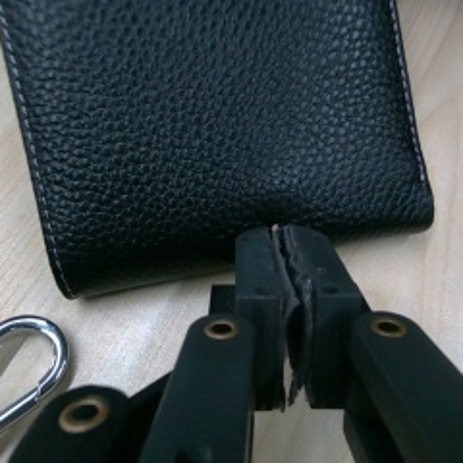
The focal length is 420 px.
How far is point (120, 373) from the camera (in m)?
0.10
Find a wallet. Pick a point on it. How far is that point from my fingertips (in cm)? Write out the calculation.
Where the fingertips would meet: pixel (280, 259), depth ~ 11.4 cm
Wallet: pixel (218, 118), depth ~ 10.7 cm
Forward = object depth - fingertip depth = 10.7 - 11.4 = -0.7 cm
Right of the fingertips ~ -1.6 cm
Down from the fingertips ~ -3.6 cm
Straight-line distance = sqrt(forward**2 + right**2 + down**2) = sqrt((-0.7)**2 + (-1.6)**2 + (-3.6)**2) = 4.0 cm
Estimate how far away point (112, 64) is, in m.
0.10
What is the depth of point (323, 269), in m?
0.08
